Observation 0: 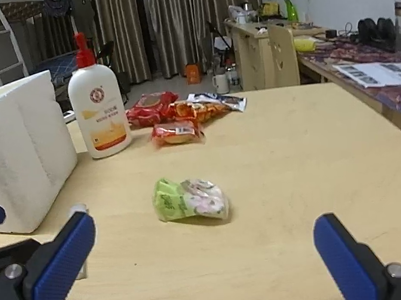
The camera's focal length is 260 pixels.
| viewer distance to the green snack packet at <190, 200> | 24.2 centimeters |
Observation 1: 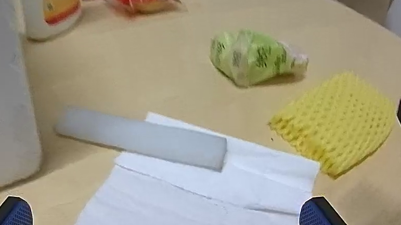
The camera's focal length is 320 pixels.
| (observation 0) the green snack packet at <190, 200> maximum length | 7.4 centimeters |
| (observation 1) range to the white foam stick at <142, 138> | 19.2 centimeters |
